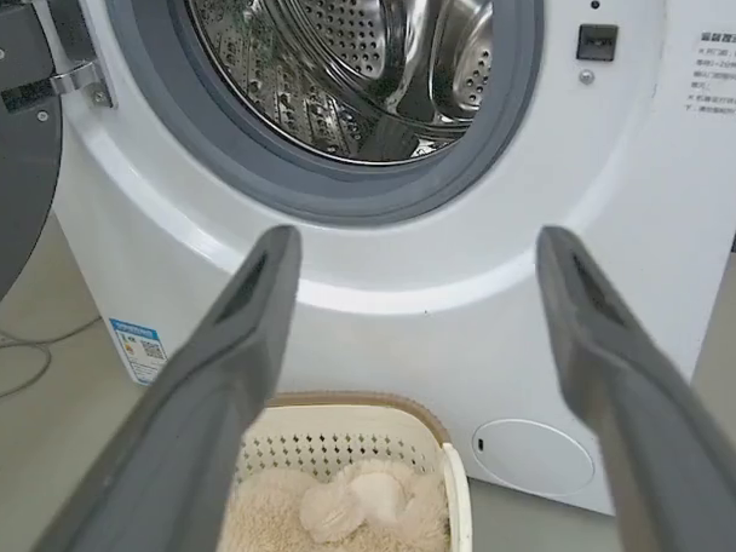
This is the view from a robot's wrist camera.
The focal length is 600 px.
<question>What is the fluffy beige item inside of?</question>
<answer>A cream plastic basket.</answer>
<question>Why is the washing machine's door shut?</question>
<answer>It isn't shut; the door is open.</answer>
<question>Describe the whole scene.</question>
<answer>A white front-loading washing machine stands with its round door open, showing an empty-looking metal drum. In front of it on the floor is a cream basket holding something fluffy and beige. Two grey gripper fingers reach into view from the bottom left and right.</answer>
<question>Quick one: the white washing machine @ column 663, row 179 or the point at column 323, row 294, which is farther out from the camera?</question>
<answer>The point at column 323, row 294.</answer>
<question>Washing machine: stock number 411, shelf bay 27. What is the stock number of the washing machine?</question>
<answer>411</answer>
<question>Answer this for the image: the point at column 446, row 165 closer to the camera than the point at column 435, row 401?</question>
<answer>Yes.</answer>
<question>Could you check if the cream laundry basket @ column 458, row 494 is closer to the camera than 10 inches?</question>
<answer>No.</answer>
